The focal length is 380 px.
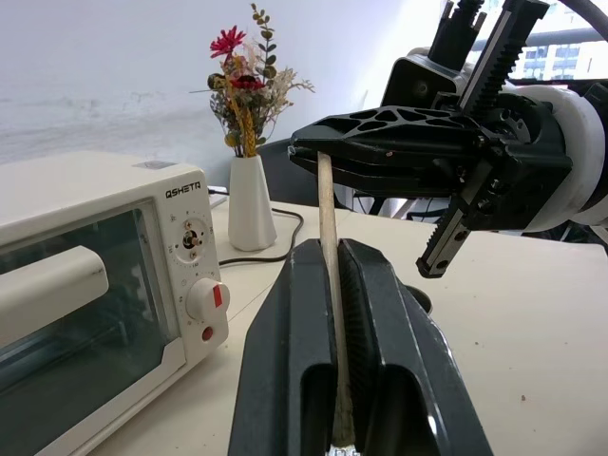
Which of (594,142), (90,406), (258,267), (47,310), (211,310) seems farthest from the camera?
(258,267)

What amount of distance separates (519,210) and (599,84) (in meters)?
0.05

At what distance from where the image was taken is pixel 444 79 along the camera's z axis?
174 millimetres

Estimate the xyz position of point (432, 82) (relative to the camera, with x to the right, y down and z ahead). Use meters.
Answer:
(0.064, -0.072, 0.179)

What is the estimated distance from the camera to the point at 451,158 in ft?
0.47

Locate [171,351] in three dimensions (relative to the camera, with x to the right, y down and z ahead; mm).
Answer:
(-108, 100, 314)

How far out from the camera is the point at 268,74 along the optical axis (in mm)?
552

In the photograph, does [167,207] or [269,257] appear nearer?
[167,207]

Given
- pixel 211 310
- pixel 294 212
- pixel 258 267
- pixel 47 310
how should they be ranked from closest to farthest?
pixel 47 310, pixel 211 310, pixel 258 267, pixel 294 212

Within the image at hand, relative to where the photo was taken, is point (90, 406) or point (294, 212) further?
point (294, 212)

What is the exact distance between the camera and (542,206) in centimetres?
14.5

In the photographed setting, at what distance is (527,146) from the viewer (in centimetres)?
13.6

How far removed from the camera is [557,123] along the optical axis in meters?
0.14

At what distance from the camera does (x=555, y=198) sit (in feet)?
0.46

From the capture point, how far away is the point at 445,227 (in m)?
0.16

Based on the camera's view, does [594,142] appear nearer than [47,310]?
Yes

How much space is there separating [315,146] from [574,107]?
9.8 centimetres

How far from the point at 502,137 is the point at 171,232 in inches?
9.18

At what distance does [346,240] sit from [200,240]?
24.7 cm

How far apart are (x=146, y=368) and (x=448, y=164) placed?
27.0 centimetres

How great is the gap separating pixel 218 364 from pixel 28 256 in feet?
0.70

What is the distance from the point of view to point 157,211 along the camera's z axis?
0.910 ft

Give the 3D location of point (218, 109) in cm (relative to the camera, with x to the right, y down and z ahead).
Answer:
(-12.7, -18.9, 58.2)
